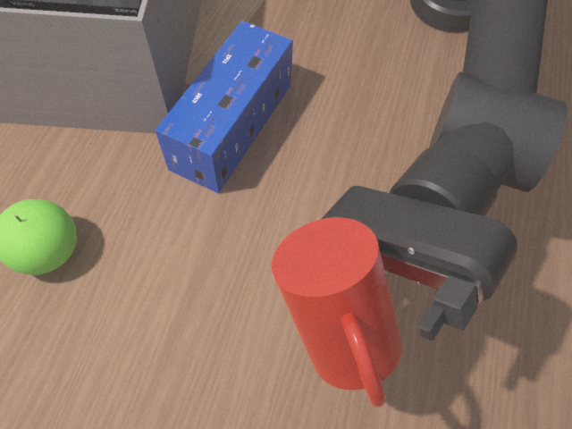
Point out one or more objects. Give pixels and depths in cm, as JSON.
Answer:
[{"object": "mug", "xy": [340, 297], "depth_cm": 30.0}, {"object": "box", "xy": [226, 106], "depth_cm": 53.4}]

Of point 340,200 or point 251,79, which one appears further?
point 251,79

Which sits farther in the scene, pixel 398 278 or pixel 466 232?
pixel 398 278

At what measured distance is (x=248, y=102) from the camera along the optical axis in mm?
538

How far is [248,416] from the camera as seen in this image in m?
0.47

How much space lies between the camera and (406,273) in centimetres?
36.7

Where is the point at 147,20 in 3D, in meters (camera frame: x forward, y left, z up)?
(0.474, 0.130, 0.181)

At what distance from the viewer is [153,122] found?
1.940 feet

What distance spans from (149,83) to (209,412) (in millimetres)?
333

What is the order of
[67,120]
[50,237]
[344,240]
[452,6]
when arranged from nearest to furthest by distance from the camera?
[344,240] < [50,237] < [67,120] < [452,6]

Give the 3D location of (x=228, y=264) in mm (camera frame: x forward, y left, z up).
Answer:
(534, 61, -52)

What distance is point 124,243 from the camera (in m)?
0.54

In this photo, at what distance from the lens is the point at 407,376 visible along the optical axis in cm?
48.5

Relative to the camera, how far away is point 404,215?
375mm

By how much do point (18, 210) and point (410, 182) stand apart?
0.36 meters

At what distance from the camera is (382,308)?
0.33 m

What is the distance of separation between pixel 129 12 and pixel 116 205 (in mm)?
259

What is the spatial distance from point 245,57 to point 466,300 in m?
0.37
